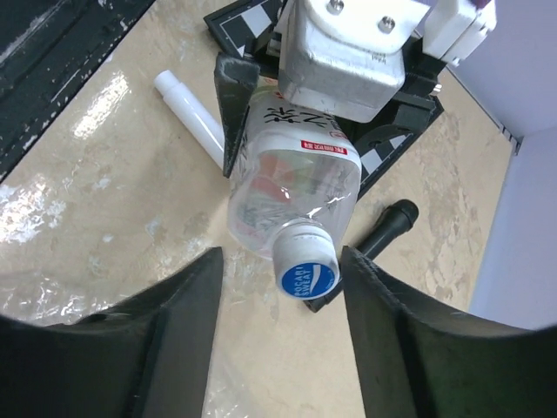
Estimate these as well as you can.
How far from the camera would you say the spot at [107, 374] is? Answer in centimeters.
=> Looks like 5.5 cm.
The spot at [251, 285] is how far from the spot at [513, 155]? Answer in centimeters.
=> roughly 68.8 cm
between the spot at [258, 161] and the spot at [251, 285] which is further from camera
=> It would be the spot at [251, 285].
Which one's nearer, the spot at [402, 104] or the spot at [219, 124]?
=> The spot at [402, 104] is nearer the lens.
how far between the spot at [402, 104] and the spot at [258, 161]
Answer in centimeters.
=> Approximately 8.4 cm.
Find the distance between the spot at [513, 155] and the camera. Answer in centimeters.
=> The depth is 76.8 cm.
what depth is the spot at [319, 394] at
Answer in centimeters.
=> Somewhere near 47.2 cm.
